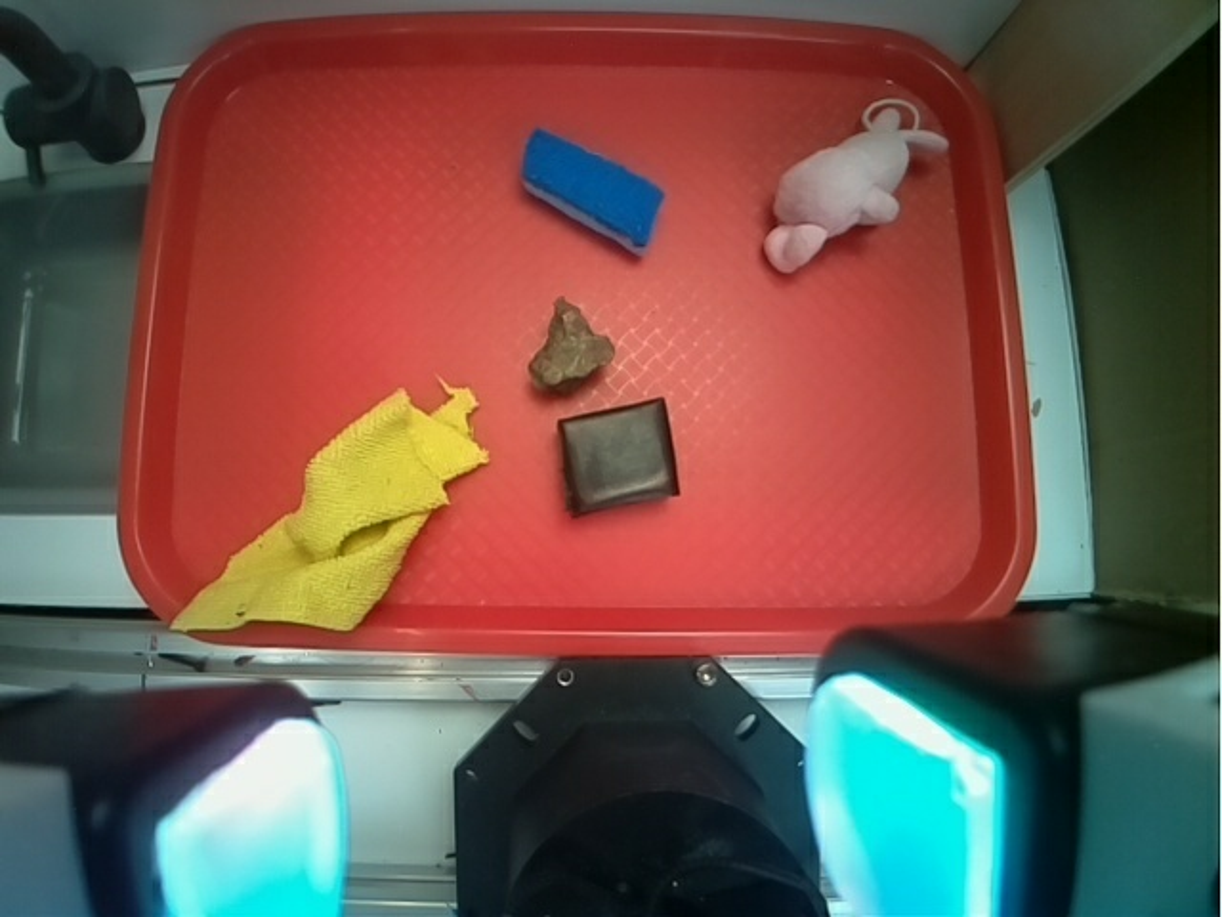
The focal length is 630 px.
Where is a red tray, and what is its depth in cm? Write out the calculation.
Pixel: (917, 574)
Opposite edges: (134, 334), (1018, 334)
Span in pixels = 1018 - 134 = 884 px
Physical span ~ 41.8 cm
Depth = focal length * physical span / span in pixels = 630 * 41.8 / 884 = 29.8 cm
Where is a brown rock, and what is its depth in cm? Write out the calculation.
Pixel: (568, 348)
Opposite edges: (544, 341), (604, 367)
Span in pixels = sqrt((604 - 544)**2 + (367 - 341)**2) = 65 px
Physical span ~ 2.9 cm
Depth = focal length * physical span / span in pixels = 630 * 2.9 / 65 = 28.1 cm
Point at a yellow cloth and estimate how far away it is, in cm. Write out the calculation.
Pixel: (354, 514)
Opposite edges: (266, 622), (467, 389)
Span in pixels = sqrt((467 - 266)**2 + (622 - 389)**2) = 308 px
Physical span ~ 13.4 cm
Depth = focal length * physical span / span in pixels = 630 * 13.4 / 308 = 27.4 cm
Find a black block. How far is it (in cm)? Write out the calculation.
Pixel: (619, 455)
Opposite edges: (563, 467), (672, 446)
Span in pixels = sqrt((672 - 563)**2 + (467 - 446)**2) = 111 px
Physical span ~ 4.9 cm
Depth = focal length * physical span / span in pixels = 630 * 4.9 / 111 = 27.8 cm
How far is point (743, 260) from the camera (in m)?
0.302
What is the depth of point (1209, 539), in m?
0.235
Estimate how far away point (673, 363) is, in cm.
29.8
